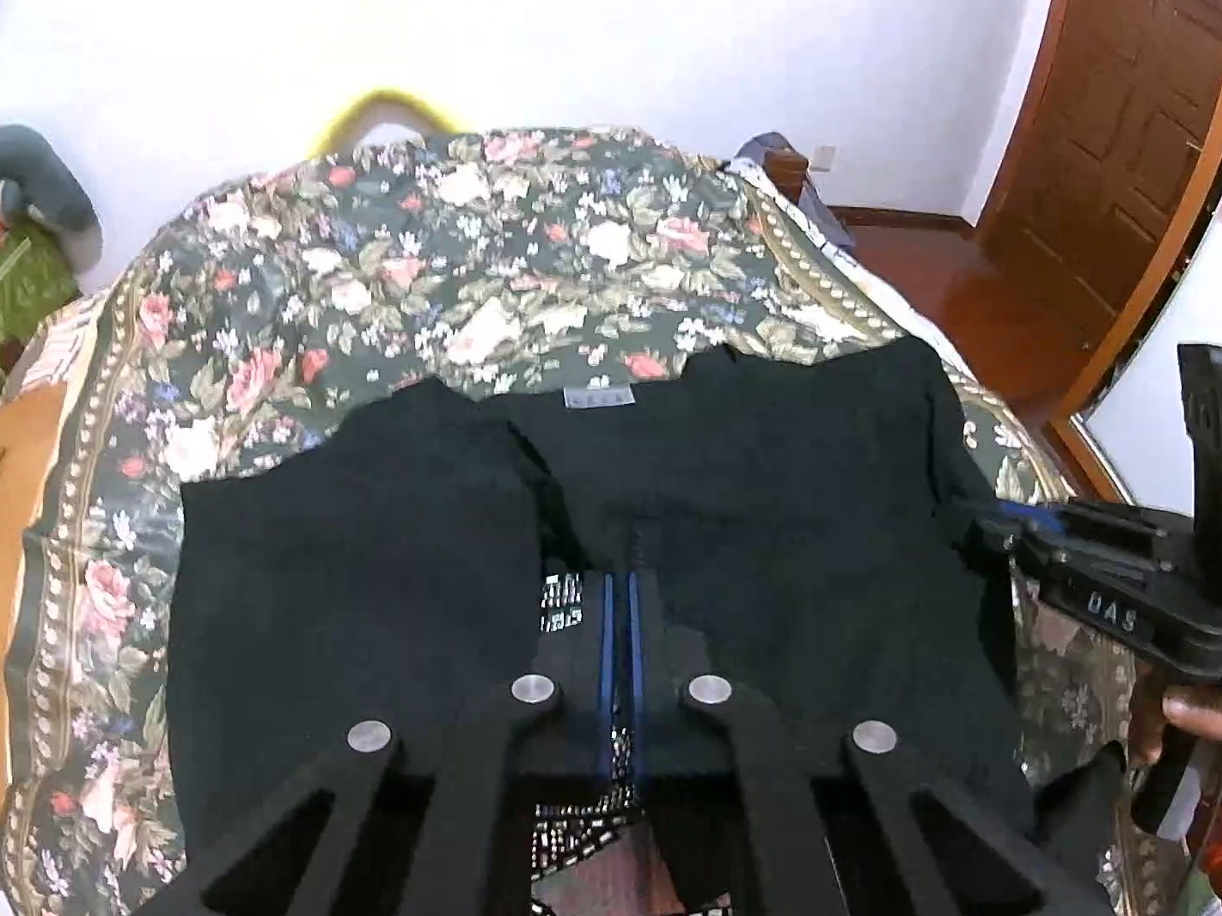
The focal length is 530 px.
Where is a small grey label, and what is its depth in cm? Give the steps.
Pixel: (598, 395)
Edge pixels: (564, 399), (633, 395)
Size in the image = sqrt((633 - 564)**2 + (399 - 395)**2) = 69 px
Actual size ~ 2.9 cm
Distance = focal length * actual size / size in the image = 530 * 2.9 / 69 = 22.3 cm
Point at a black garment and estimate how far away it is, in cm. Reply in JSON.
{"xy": [758, 485], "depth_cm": 19.1}
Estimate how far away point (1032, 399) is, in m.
1.18
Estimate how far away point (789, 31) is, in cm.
103.5
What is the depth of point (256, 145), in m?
0.85
